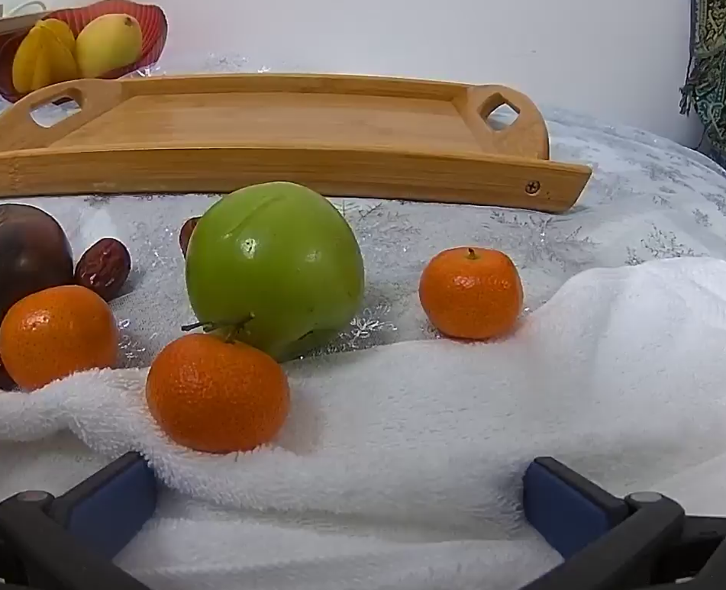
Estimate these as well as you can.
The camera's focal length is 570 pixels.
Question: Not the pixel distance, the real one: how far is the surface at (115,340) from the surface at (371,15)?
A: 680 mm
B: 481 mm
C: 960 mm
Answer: A

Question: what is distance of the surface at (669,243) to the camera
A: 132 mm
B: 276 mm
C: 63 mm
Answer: B

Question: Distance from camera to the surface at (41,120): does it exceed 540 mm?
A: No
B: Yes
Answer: A

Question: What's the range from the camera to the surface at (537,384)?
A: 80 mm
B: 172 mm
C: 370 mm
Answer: B

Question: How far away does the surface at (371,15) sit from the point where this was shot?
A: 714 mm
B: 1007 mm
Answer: A

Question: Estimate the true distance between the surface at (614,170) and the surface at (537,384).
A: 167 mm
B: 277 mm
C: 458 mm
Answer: B

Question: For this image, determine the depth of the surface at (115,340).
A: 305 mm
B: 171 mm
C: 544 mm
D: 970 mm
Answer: B

